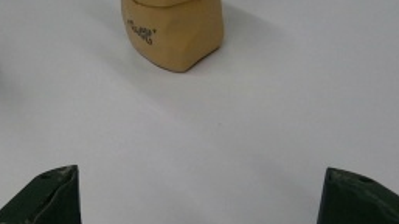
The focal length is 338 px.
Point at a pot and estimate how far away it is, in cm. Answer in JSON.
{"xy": [171, 20], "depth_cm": 23.4}
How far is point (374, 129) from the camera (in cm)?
20.7
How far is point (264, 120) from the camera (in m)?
0.23
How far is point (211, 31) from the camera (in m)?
0.26
